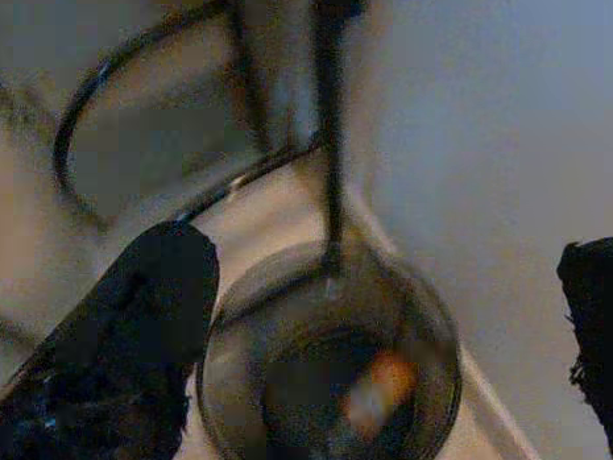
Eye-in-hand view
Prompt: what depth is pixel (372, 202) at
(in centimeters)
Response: 67.5

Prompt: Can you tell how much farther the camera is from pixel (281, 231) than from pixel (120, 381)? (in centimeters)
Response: 76.0

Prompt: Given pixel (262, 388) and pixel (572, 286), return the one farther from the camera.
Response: pixel (262, 388)

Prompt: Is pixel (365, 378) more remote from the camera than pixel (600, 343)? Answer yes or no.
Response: Yes

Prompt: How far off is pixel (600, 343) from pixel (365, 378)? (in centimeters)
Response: 64.8

